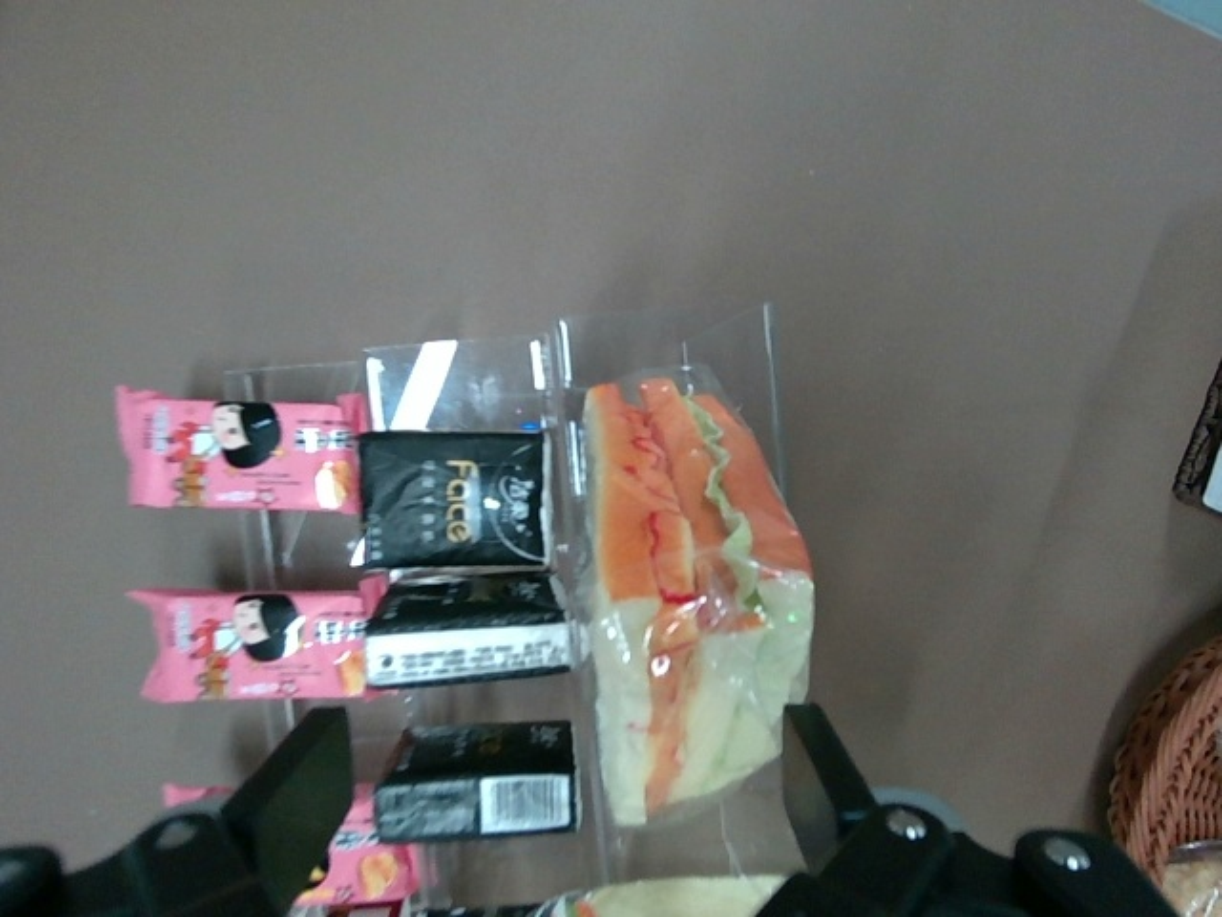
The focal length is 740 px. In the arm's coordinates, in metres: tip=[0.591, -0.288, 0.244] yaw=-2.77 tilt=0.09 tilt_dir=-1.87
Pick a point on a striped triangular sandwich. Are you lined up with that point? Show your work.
Striped triangular sandwich: pixel (699, 595)
Going straight down, the gripper lands at: (574, 664)
Offset right in the image ≈ 0.027 m
Offset up in the image ≈ 0.024 m
Image right, in the arm's axes = (cos(yaw), sin(yaw)) = (cos(-2.77), sin(-2.77)) = (-0.932, -0.363)
Image up, in the arm's axes = (-sin(yaw), cos(yaw)) = (0.363, -0.932)
Move = offset right × image right + offset up × image up = 0.027 × (-0.932, -0.363) + 0.024 × (0.363, -0.932) = (-0.016, -0.032) m
Goal = tip + move = (0.591, -0.288) + (-0.016, -0.032) = (0.575, -0.320) m
Length of the move = √((-0.016)² + (-0.032)²) = 0.036 m
Lined up (within 0.02 m)? 0.036 ≥ 0.02, so no
